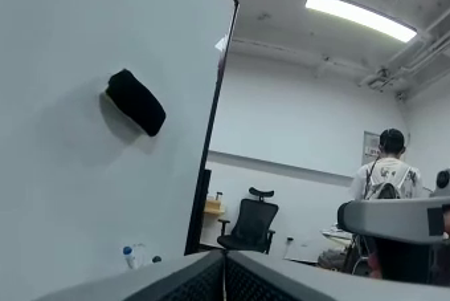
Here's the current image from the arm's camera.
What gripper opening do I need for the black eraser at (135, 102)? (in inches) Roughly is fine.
~2in
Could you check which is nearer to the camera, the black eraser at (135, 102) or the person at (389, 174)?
the black eraser
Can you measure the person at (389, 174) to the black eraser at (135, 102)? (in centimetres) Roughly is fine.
~146cm
